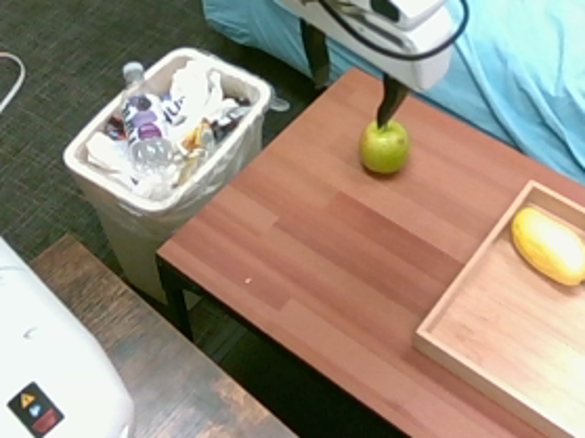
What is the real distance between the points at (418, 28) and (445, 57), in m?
0.052
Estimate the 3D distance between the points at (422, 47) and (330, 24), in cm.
12.1
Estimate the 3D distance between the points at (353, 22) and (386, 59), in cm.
4.7
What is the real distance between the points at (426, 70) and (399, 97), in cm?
9.8
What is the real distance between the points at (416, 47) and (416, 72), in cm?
3.5
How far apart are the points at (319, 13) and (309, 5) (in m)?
0.014
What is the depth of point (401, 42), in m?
0.731
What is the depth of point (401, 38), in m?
0.730
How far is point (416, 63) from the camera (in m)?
0.728
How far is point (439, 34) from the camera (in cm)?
71.0
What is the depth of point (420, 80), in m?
0.737
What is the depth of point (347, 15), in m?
0.767
